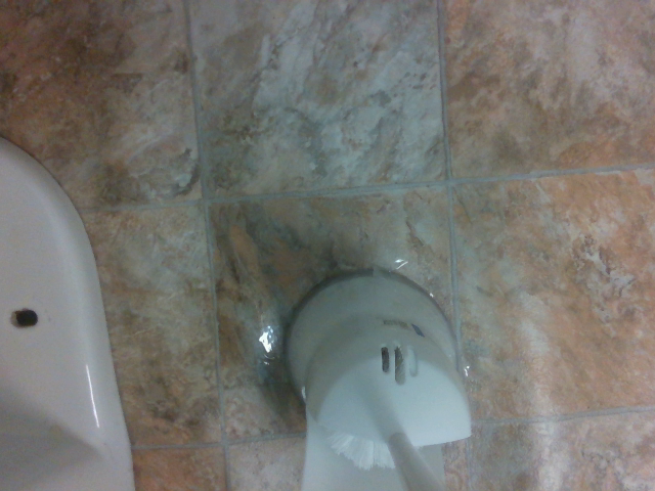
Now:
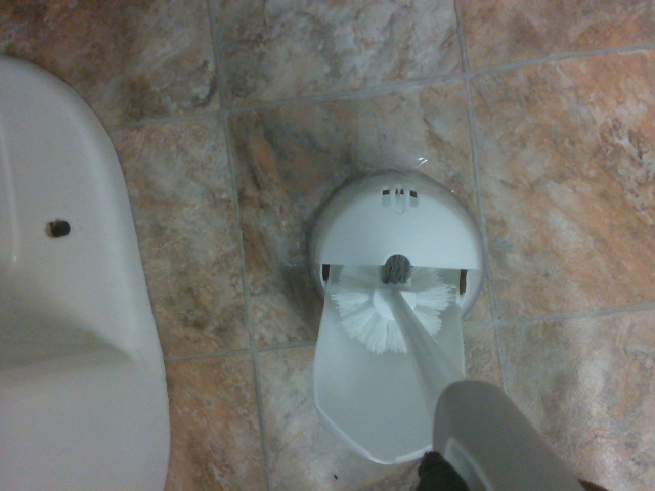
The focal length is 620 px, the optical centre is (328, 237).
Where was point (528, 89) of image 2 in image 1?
[508, 203]
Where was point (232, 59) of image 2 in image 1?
[216, 148]
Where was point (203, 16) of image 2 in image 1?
[187, 101]
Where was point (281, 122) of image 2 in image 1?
[264, 215]
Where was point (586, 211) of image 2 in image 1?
[555, 322]
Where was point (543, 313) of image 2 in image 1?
[509, 417]
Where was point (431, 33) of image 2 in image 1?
[418, 138]
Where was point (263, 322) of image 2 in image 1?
[236, 415]
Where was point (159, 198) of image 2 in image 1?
[133, 286]
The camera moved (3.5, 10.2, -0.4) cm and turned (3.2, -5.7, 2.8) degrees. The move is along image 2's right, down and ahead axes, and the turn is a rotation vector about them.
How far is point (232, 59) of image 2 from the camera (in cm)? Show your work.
Same point in image 1: (216, 148)
Lens distortion: small
With the camera's turn undone = (216, 148) rotated by (-3.2, 5.7, -2.8) degrees = (276, 188)
Disparity in y = 188 - 59 = 129 px
Pixels from centre = 188 - 237 = -49 px
Depth = (focal length * move down - pixels from centre * move ahead) / disparity = (620 * 10.2 - (-49) * (-0.4)) / 129 = (6324 - 19.6) / 129 = 6304.4 / 129 = 48.9 cm
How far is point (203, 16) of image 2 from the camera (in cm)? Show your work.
Same point in image 1: (187, 101)
Lens distortion: small
With the camera's turn undone = (187, 101) rotated by (-3.2, 5.7, -2.8) degrees = (246, 144)
Disparity in y = 144 - 16 = 128 px
Pixels from centre = 144 - 237 = -93 px
Depth = (focal length * move down - pixels from centre * move ahead) / disparity = (620 * 10.2 - (-93) * (-0.4)) / 128 = (6324 - 37.2) / 128 = 6286.8 / 128 = 49.1 cm
